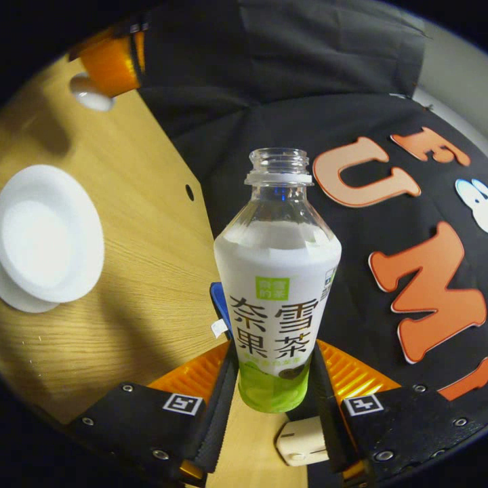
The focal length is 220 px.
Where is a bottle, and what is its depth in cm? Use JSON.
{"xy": [276, 285], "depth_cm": 7.9}
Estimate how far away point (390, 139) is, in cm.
58.4
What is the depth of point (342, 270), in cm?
52.3
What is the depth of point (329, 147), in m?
0.602
